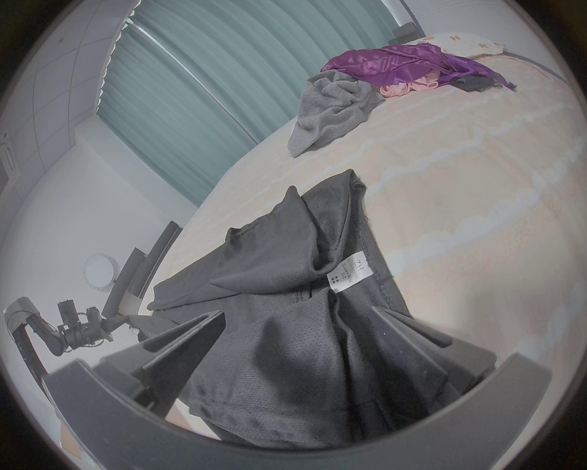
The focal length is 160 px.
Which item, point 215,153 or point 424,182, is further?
point 215,153

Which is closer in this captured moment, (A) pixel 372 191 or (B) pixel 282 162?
(A) pixel 372 191

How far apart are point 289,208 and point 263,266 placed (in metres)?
0.071

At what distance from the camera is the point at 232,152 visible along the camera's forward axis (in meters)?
1.599

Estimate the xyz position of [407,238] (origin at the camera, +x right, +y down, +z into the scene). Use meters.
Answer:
(0.076, 0.002, 0.091)

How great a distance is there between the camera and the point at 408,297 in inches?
2.85

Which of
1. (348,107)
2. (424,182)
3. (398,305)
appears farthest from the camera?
(348,107)

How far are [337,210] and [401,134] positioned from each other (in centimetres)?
14.3

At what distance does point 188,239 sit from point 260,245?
22.64 inches

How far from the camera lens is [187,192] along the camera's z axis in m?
2.202

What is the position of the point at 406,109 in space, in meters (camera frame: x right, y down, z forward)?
(0.184, -0.204, 0.179)

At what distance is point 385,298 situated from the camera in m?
0.079

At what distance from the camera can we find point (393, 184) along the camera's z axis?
4.84 inches

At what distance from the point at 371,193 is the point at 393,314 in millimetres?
105

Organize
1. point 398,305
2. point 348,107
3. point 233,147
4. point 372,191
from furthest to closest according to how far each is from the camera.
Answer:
1. point 233,147
2. point 348,107
3. point 372,191
4. point 398,305

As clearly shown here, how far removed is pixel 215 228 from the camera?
0.395 meters

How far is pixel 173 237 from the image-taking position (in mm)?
2030

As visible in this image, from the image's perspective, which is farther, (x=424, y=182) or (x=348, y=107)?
(x=348, y=107)

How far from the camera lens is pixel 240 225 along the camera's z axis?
282mm

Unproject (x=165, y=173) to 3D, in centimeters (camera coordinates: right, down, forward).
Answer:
(-195.0, -93.9, 191.8)

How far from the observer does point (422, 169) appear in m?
0.110

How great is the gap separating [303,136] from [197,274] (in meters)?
0.337

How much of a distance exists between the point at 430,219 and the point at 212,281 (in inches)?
9.29
